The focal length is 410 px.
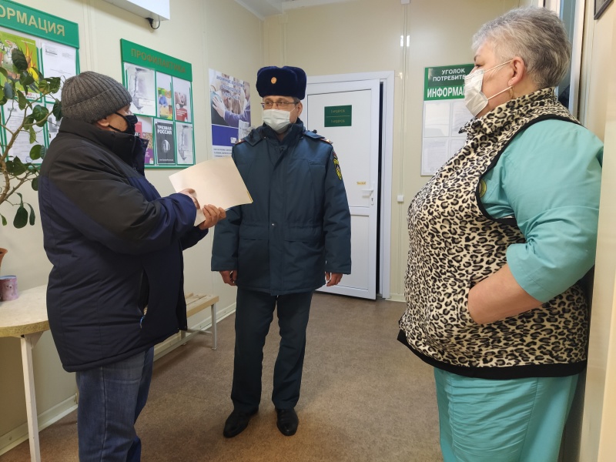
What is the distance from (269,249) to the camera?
5.90 feet

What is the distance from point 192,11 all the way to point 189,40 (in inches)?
8.4

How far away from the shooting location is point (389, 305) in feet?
12.3

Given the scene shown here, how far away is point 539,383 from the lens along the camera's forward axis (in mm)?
846

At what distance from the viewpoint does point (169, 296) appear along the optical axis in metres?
1.29

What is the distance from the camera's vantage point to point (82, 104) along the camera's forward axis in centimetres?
116

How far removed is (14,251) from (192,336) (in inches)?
56.2

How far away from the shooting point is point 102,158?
111 centimetres

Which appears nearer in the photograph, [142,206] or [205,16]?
[142,206]

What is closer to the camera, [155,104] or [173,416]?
[173,416]

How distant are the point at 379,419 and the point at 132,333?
4.44 ft

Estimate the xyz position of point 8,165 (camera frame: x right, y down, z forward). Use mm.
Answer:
(-1114, -245, 1521)

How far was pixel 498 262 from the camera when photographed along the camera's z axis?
85 centimetres

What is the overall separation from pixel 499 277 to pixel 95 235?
979mm

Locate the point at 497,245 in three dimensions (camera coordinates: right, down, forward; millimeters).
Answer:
(396, 30, 852)

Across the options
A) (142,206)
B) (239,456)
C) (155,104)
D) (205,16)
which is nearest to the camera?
(142,206)

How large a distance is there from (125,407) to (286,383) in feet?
2.84

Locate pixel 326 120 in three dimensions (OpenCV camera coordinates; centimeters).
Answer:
(17, -105, 388)

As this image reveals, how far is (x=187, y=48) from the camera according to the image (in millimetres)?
2861

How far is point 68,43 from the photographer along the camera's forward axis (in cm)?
200

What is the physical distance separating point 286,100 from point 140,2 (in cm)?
117

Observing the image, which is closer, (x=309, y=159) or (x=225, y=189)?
(x=225, y=189)

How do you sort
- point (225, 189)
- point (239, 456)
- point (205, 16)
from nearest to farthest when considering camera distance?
point (225, 189)
point (239, 456)
point (205, 16)
